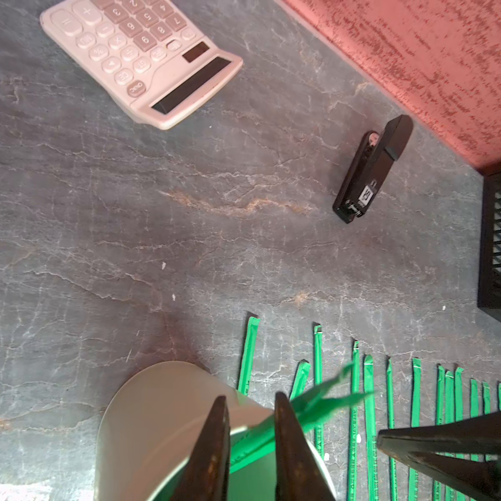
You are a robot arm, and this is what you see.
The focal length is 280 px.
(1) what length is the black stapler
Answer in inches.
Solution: 5.9
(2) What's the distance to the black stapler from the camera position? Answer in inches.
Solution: 14.1
